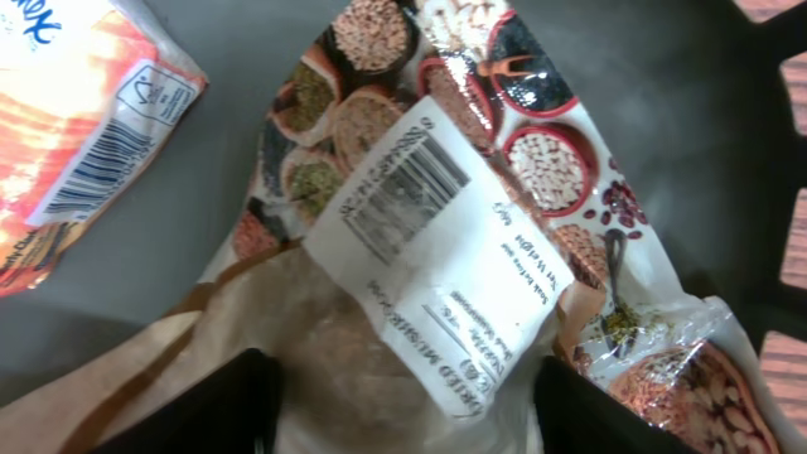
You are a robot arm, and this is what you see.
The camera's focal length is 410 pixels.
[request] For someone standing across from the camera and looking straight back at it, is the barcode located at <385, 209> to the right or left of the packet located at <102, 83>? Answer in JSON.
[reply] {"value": "left"}
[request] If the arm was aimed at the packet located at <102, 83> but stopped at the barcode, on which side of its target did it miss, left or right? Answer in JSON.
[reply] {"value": "right"}
